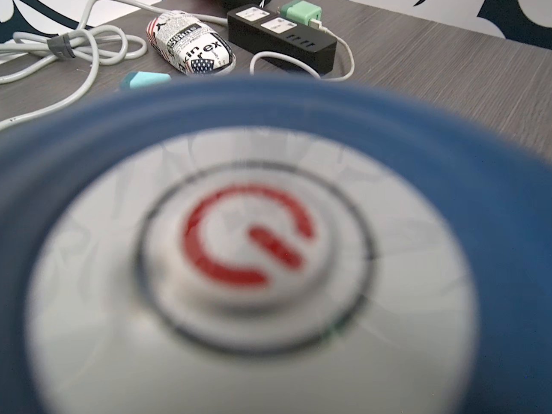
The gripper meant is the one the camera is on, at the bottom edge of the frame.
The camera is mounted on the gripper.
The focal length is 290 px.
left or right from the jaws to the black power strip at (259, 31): Right.
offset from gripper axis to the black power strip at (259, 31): Right 21 millimeters, up 146 millimeters.
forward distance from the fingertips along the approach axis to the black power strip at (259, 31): 373 millimeters.
